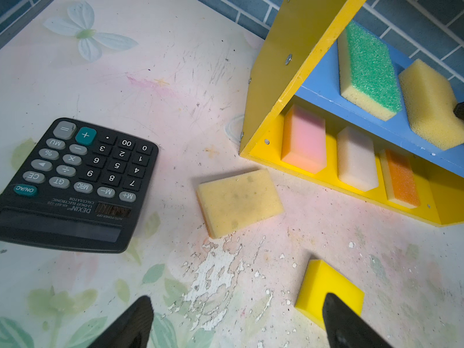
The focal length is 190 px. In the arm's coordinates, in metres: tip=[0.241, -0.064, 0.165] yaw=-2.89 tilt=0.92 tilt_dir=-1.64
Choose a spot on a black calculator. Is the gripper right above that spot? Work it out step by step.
Black calculator: pixel (70, 202)
Going straight down, the gripper lands at: (181, 288)
Offset right in the picture ≈ -0.122 m
Offset up in the picture ≈ 0.078 m
Picture right, in the arm's axes = (cos(yaw), sin(yaw)) = (cos(-2.89), sin(-2.89)) = (-0.969, -0.249)
Picture up, in the arm's axes = (-sin(yaw), cos(yaw)) = (0.249, -0.969)
Move = offset right × picture right + offset up × picture up = -0.122 × (-0.969, -0.249) + 0.078 × (0.249, -0.969) = (0.138, -0.045) m
New position = tip + move = (0.241, -0.064) + (0.138, -0.045) = (0.379, -0.109) m
Length of the move = √(0.138² + (-0.045)²) = 0.145 m
Lined up (within 0.02 m)? 0.145 ≥ 0.02, so no
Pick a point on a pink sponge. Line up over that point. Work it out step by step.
Pink sponge: pixel (304, 143)
Going straight down, the gripper lands at: (181, 288)
Offset right in the picture ≈ 0.173 m
Offset up in the picture ≈ 0.201 m
Picture right, in the arm's axes = (cos(yaw), sin(yaw)) = (cos(-2.89), sin(-2.89)) = (-0.969, -0.249)
Picture up, in the arm's axes = (-sin(yaw), cos(yaw)) = (0.249, -0.969)
Move = offset right × picture right + offset up × picture up = 0.173 × (-0.969, -0.249) + 0.201 × (0.249, -0.969) = (-0.118, -0.238) m
New position = tip + move = (0.241, -0.064) + (-0.118, -0.238) = (0.123, -0.302) m
Length of the move = √((-0.118)² + (-0.238)²) = 0.266 m
Already lined up (within 0.02 m)? 0.266 ≥ 0.02, so no
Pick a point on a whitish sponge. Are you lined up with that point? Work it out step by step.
Whitish sponge: pixel (429, 97)
Going straight down, the gripper lands at: (181, 288)
Offset right in the picture ≈ 0.258 m
Offset up in the picture ≈ 0.203 m
Picture right, in the arm's axes = (cos(yaw), sin(yaw)) = (cos(-2.89), sin(-2.89)) = (-0.969, -0.249)
Picture up, in the arm's axes = (-sin(yaw), cos(yaw)) = (0.249, -0.969)
Move = offset right × picture right + offset up × picture up = 0.258 × (-0.969, -0.249) + 0.203 × (0.249, -0.969) = (-0.199, -0.261) m
New position = tip + move = (0.241, -0.064) + (-0.199, -0.261) = (0.042, -0.325) m
Length of the move = √((-0.199)² + (-0.261)²) = 0.328 m
Lined up (within 0.02 m)? 0.328 ≥ 0.02, so no
